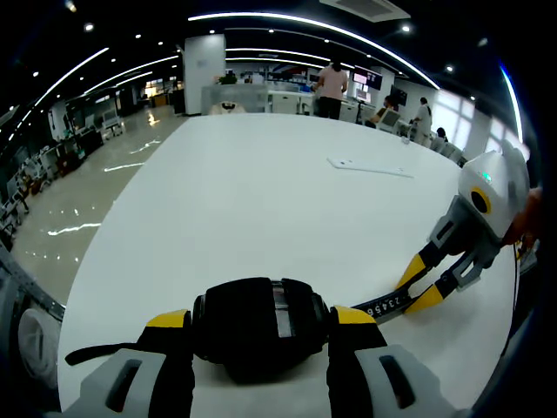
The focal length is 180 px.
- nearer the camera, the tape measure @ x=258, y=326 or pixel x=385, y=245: tape measure @ x=258, y=326
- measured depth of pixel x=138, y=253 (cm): 18.6
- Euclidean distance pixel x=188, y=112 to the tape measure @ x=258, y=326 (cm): 574.6
